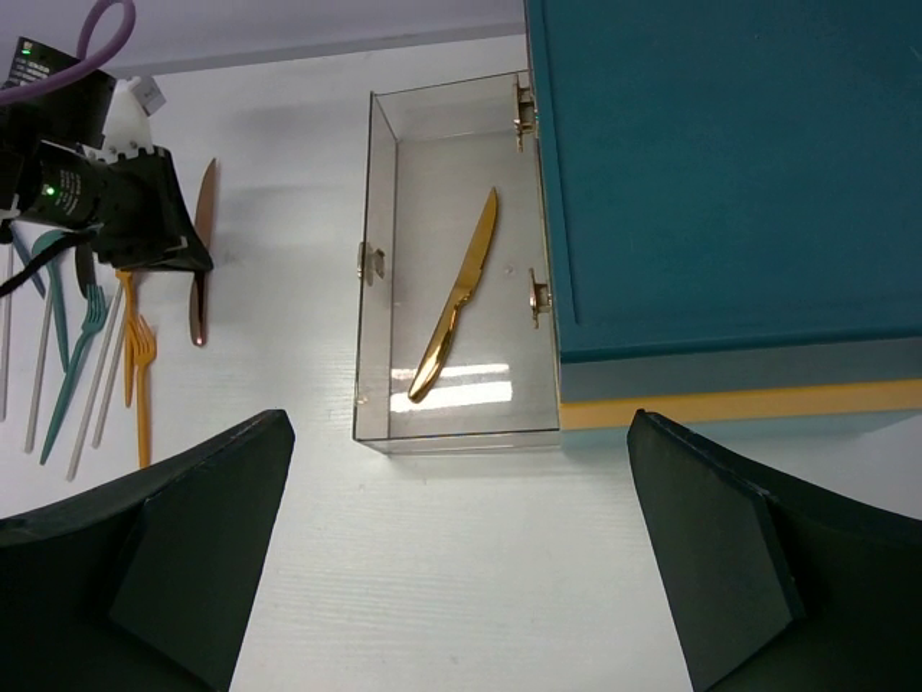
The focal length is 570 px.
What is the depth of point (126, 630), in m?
0.078
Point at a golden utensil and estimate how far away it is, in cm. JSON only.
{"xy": [141, 335], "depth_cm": 55.2}
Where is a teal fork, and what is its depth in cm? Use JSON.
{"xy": [94, 320], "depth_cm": 56.6}
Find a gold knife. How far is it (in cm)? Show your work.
Position in the image: (471, 267)
Edge pixels: (416, 403), (497, 204)
Size in the image = √((497 - 416)² + (403 - 204)²) = 215 px
Real size ≈ 20.0 cm
Distance = focal length · real size / size in the image = 570 · 20.0 / 215 = 53.0 cm
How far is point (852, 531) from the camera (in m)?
0.068
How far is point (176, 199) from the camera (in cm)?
48.1
